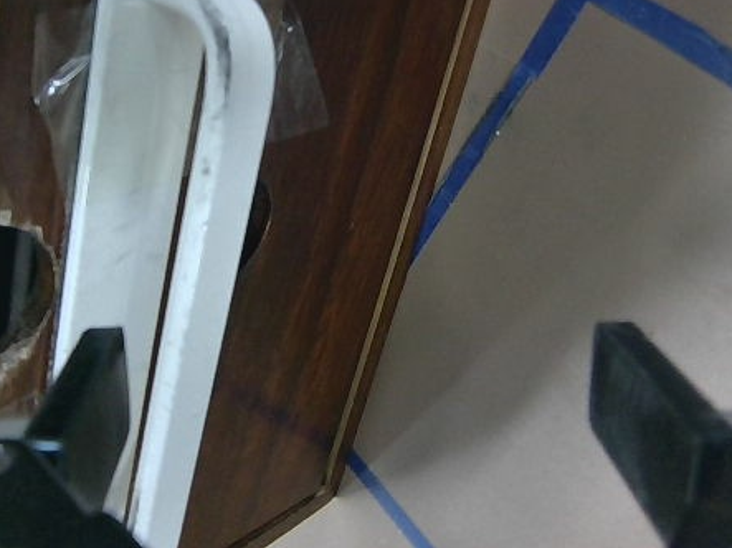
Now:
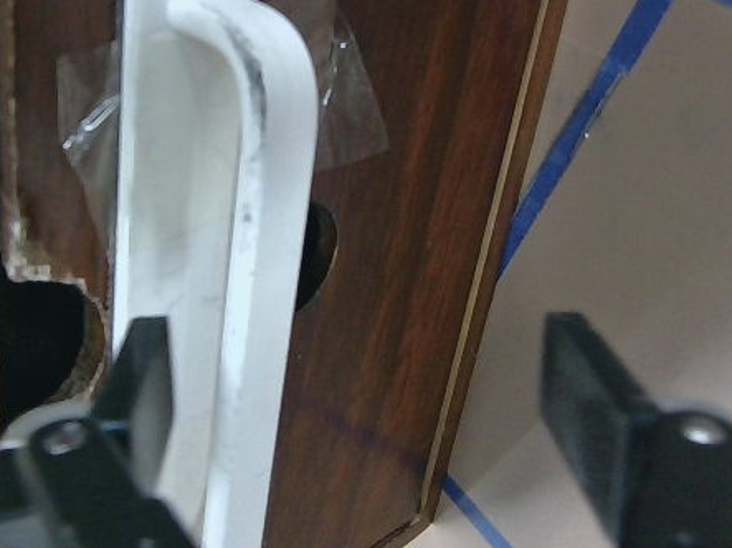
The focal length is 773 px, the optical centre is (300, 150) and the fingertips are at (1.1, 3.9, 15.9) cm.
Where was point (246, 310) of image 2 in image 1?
[199, 255]
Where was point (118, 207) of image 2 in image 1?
[79, 160]
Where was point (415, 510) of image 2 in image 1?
[320, 483]
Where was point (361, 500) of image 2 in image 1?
[271, 470]
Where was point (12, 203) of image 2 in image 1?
out of view
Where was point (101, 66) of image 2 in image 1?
[75, 27]
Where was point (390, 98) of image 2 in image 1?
[327, 83]
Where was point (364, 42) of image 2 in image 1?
[309, 28]
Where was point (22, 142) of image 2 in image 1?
out of view
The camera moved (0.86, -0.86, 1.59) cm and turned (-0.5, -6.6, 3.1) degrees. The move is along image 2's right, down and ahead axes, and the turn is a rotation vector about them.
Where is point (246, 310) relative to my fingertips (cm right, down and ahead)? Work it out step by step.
Same point in image 1: (199, 255)
Lens distortion: small
Without the rotation = (199, 255) rotated by (0.5, 6.6, -3.1) degrees = (294, 250)
Disparity in y = 250 - 310 = -60 px
Pixels from centre = 250 - 150 = 100 px
Depth = (focal length · move down - pixels from centre · move ahead) / disparity = (773 · (-0.86) - 100 · 1.59) / (-60) = (-664.78 - 159) / (-60) = -823.78 / (-60) = 13.7 cm
Right of the camera = (x - centre x) · depth / focal length = (246 - 300) · 13.7 / 773 = -1.0 cm
Down from the camera = (y - centre y) · depth / focal length = (310 - 150) · 13.7 / 773 = 2.8 cm
From the fingertips = (right, down, depth) - fingertips = (-1.0, 2.8, 13.7) - (1.1, 3.9, 15.9) = (-2.1, -1.1, -2.2) cm
Is that point where the fingertips would close? maybe
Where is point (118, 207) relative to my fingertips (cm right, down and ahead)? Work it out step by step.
Same point in image 1: (79, 160)
Lens distortion: small
Without the rotation = (79, 160) rotated by (0.5, 6.6, -3.1) degrees = (173, 162)
Disparity in x = 173 - 118 = 55 px
Pixels from centre = 173 - 300 = -127 px
Depth = (focal length · move right - pixels from centre · move ahead) / disparity = (773 · 0.86 - (-127) · 1.59) / 55 = (664.78 - (-201.93)) / 55 = 866.71 / 55 = 15.8 cm
Right of the camera = (x - centre x) · depth / focal length = (118 - 300) · 15.8 / 773 = -3.7 cm
Down from the camera = (y - centre y) · depth / focal length = (207 - 150) · 15.8 / 773 = 1.2 cm
From the fingertips = (right, down, depth) - fingertips = (-3.7, 1.2, 15.8) - (1.1, 3.9, 15.9) = (-4.8, -2.7, -0.1) cm
Is that point where the fingertips would close? no
